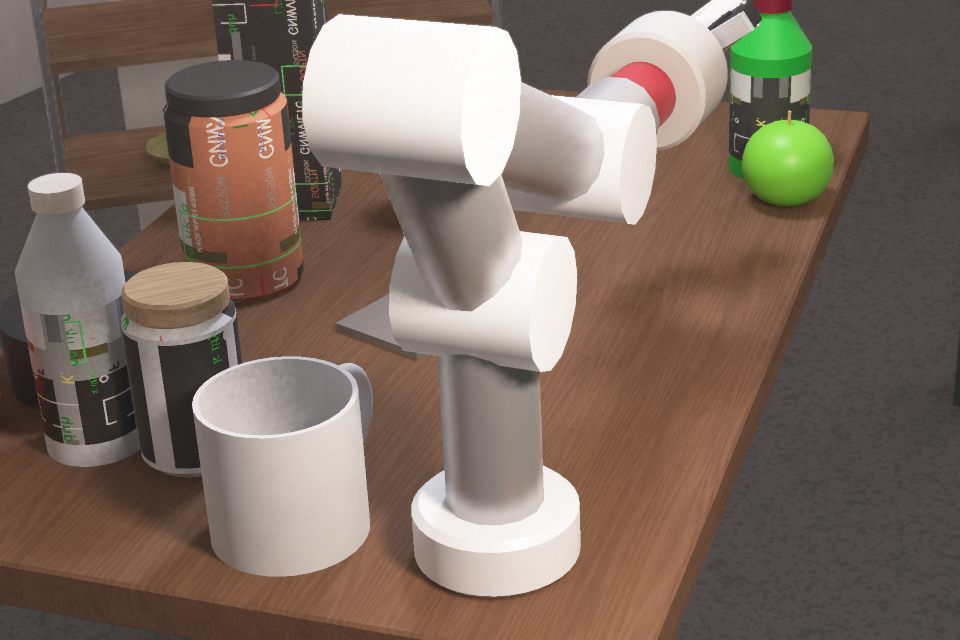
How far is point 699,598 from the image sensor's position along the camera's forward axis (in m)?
2.470

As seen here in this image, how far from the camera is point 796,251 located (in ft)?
4.180

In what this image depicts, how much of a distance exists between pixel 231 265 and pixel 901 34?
3685mm

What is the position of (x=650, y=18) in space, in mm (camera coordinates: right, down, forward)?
(107, -190, 1114)

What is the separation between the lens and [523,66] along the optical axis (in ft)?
14.833

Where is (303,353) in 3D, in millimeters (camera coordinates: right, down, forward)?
(-116, 22, 1169)

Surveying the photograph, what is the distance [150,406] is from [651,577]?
30.4 cm

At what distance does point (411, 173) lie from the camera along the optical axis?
76.1 cm

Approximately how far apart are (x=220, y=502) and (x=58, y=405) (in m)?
0.156

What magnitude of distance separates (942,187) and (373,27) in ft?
10.254

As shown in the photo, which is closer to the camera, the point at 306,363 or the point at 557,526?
the point at 557,526

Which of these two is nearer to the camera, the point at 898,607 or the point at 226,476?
the point at 226,476

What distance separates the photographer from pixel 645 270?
49.51 inches

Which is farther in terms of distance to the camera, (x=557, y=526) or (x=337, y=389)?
(x=337, y=389)

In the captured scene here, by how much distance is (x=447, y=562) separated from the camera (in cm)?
91.2

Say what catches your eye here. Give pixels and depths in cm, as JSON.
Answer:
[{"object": "mug", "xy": [285, 477], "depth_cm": 91.6}]

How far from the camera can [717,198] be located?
53.77 inches

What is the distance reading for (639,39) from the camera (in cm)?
108.7
